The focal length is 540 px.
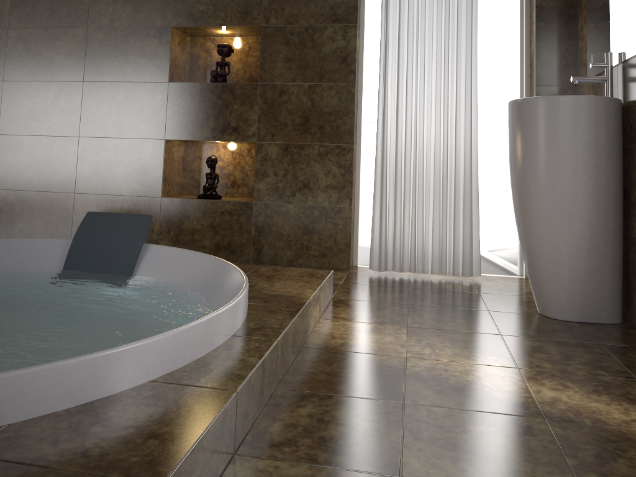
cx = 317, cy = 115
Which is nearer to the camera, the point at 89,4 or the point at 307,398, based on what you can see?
the point at 307,398

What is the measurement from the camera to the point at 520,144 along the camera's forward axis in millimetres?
2250

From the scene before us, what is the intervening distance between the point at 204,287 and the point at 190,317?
315mm

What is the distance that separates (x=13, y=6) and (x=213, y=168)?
177 centimetres

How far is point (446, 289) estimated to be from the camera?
2.66 m

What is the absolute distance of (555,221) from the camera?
83.8 inches

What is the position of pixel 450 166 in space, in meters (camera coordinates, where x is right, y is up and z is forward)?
(0.74, -0.28, 2.98)

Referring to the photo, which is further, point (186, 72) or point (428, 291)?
point (186, 72)

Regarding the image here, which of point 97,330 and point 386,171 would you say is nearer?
point 97,330

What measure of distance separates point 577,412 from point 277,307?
884mm

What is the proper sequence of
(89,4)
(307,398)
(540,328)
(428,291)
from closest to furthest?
(307,398)
(540,328)
(428,291)
(89,4)

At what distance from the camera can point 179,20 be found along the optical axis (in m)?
3.39

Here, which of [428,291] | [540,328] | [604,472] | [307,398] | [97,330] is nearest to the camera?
[604,472]

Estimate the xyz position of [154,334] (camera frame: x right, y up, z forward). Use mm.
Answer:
(-476, -638, 1560)

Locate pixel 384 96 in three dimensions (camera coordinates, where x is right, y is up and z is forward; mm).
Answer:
(377, 105, 3057)

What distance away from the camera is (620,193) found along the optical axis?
213 cm

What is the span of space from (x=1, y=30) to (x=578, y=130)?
3.55 meters

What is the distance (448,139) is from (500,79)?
32.3 inches

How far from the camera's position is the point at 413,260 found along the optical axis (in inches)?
115

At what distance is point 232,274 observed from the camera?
1.92 meters

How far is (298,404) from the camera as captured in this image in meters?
1.32

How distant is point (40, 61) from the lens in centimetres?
353

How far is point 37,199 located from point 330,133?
194 cm
